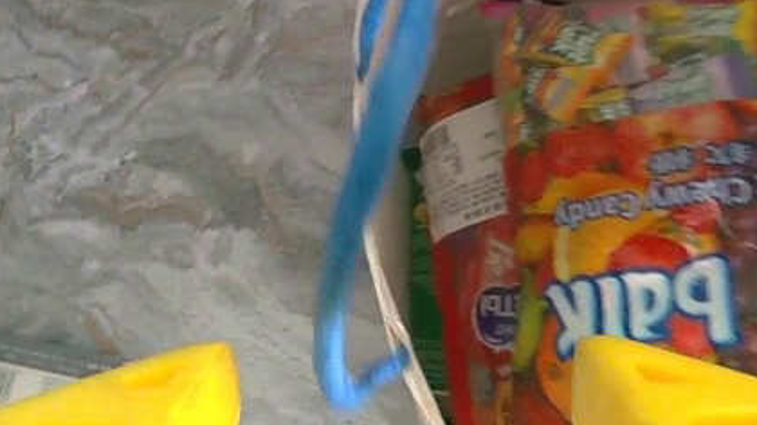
Query: From the camera's view, can you rule out the green packet located at (426, 326) being to the right of the fruit-print packet located at (730, 226)?
1: yes
2: no
Result: 1
Query: Measuring in pixels up from the bottom edge of the photo, is the green packet located at (426, 326) at a lesser height than the fruit-print packet located at (730, 226)?
1: yes
2: no
Result: 1
Query: Filling the blank in 'the fruit-print packet located at (730, 226) is to the ___ of the green packet located at (426, 326)', which word makes it true, left or right?
1: right
2: left
Result: 1
Query: Would a depth camera at this viewpoint give the fruit-print packet located at (730, 226) a greater depth reading than the green packet located at (426, 326)?
1: yes
2: no
Result: 2
